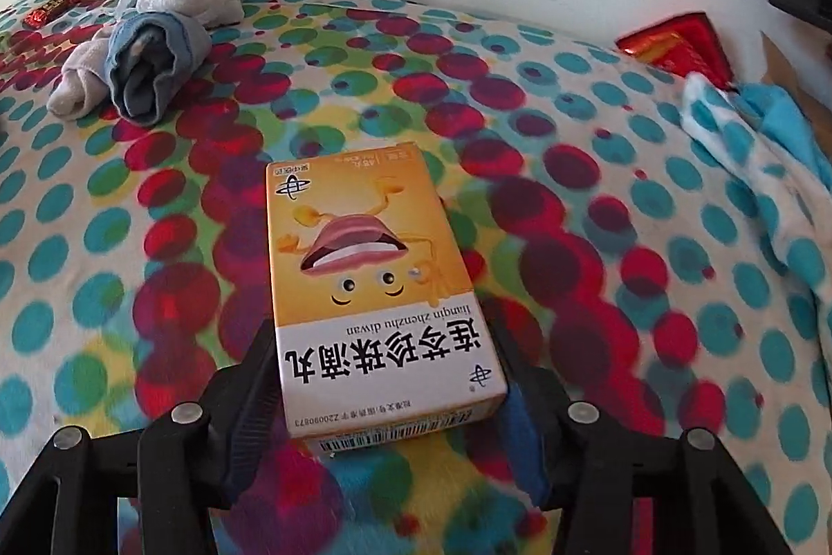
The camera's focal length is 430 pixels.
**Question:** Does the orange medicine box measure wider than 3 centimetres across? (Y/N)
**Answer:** Y

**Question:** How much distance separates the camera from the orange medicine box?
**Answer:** 11 centimetres

